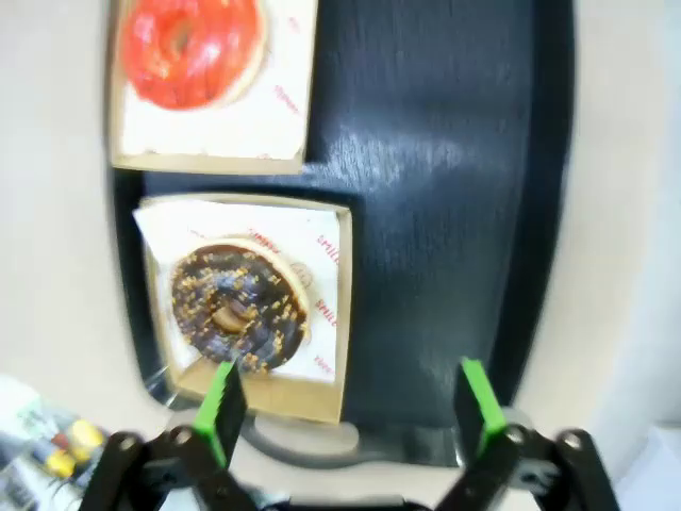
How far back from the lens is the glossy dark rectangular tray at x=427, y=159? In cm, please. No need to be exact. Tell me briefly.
The distance between the lens and the glossy dark rectangular tray at x=427, y=159 is 21cm.
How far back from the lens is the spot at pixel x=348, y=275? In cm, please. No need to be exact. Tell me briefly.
The distance between the lens and the spot at pixel x=348, y=275 is 23cm.
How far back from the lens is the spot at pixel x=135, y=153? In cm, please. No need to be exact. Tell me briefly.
The distance between the lens and the spot at pixel x=135, y=153 is 22cm.
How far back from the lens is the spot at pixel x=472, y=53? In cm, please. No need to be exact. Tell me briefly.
The distance between the lens and the spot at pixel x=472, y=53 is 18cm.
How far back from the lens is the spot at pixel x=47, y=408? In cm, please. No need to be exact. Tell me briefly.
The distance between the lens and the spot at pixel x=47, y=408 is 64cm.
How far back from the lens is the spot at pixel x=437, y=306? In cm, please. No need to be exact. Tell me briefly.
The distance between the lens and the spot at pixel x=437, y=306 is 24cm.
